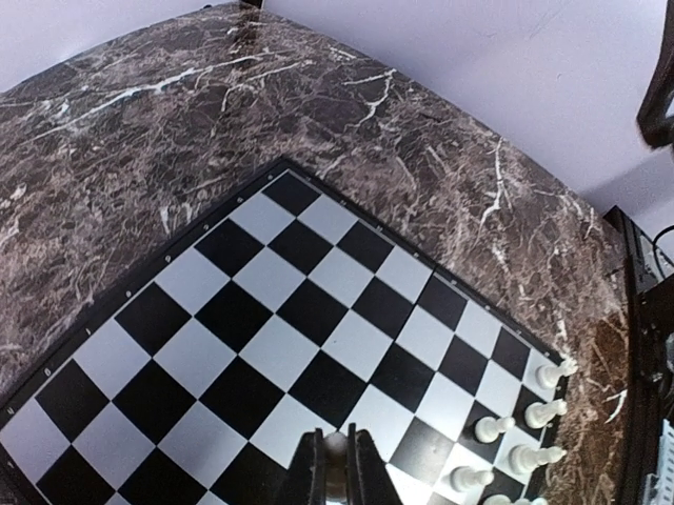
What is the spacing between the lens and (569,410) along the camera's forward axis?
0.743ft

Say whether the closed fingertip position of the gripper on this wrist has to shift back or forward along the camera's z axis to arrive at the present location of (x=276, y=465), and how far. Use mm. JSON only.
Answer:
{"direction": "forward", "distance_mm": 58}

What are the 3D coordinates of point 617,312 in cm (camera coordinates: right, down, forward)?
(32.3, 6.6, 31.0)

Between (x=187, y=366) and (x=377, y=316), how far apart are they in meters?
0.111

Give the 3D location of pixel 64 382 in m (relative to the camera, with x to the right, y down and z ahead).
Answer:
(-0.132, 0.064, 0.140)

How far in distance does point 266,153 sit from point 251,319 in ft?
0.508

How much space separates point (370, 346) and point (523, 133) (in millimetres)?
465

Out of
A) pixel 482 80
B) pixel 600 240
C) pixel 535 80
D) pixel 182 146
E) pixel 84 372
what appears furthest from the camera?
pixel 482 80

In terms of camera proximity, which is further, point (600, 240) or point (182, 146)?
point (600, 240)

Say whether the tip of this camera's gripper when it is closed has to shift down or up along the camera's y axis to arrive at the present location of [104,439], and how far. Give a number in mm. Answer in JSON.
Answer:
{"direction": "down", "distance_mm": 34}

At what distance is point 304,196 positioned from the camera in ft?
0.819

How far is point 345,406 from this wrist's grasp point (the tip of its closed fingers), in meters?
0.088

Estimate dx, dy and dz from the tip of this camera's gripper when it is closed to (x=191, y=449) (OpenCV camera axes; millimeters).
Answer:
(-66, 37, 52)

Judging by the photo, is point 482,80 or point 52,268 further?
point 482,80

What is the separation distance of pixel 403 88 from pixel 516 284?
286 millimetres

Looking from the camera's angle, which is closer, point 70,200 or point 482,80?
point 70,200

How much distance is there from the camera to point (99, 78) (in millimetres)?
295

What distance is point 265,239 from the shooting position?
0.221 metres

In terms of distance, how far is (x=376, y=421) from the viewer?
0.577 ft

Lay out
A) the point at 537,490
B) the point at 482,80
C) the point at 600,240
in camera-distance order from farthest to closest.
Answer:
the point at 482,80
the point at 600,240
the point at 537,490

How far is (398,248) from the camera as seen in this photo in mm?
247

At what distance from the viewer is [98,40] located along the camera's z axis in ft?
1.147

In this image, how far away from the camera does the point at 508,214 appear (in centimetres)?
33.7

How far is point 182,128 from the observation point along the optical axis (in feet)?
0.920

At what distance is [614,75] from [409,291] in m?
0.456

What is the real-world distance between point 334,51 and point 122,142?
31.6 centimetres

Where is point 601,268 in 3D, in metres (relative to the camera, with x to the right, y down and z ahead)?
(0.324, 0.017, 0.343)
